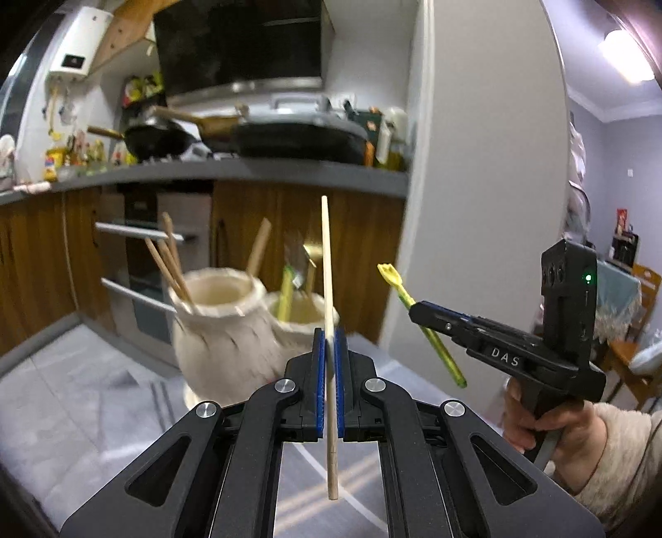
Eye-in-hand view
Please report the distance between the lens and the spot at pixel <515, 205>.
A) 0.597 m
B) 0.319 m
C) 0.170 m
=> B)
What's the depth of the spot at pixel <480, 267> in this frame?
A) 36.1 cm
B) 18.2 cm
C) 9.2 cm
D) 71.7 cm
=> A)
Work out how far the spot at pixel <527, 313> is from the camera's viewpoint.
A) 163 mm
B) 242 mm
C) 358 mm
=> C)
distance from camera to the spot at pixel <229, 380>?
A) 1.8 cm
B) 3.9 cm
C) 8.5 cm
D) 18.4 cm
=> D)
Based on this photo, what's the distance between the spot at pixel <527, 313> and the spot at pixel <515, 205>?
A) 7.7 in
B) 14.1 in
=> A)
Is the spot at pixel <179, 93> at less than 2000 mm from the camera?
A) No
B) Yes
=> B)
